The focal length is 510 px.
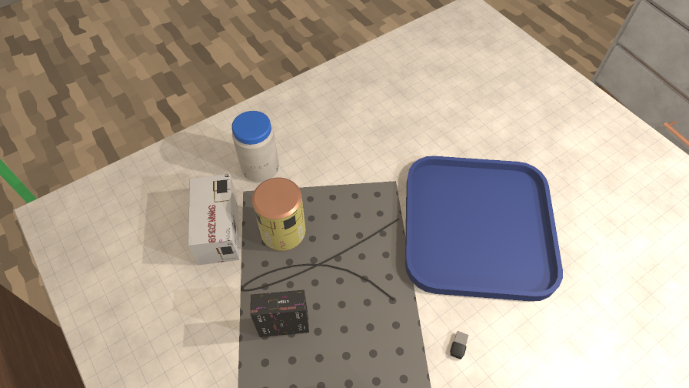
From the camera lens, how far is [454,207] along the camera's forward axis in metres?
0.882

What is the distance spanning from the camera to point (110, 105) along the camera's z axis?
76.47 inches

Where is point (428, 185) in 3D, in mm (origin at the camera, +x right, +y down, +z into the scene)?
(149, -14, 906)

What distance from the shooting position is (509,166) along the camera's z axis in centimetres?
91.7

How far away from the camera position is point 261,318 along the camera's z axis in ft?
2.280

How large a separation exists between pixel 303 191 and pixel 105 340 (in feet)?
1.262

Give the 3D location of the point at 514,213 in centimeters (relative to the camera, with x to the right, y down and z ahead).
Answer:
(29.1, 3.3, 87.6)

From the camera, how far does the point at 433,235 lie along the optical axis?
0.851 meters

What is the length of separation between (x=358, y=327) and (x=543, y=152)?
482 millimetres

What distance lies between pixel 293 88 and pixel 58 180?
1141 mm

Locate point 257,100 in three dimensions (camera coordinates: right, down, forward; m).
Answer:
(-0.173, -0.186, 1.020)

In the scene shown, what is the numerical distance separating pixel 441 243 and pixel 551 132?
336 millimetres

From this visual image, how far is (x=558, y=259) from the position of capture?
0.809 m

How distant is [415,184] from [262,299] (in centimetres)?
35.7

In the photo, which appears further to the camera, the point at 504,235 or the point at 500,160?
the point at 500,160

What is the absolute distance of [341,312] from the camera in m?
0.782

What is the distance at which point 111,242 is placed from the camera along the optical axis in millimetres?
844

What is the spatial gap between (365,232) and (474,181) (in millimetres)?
220

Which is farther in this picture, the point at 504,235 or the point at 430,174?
the point at 430,174

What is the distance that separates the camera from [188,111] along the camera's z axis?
75.98 inches

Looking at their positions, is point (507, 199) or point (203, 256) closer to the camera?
point (203, 256)
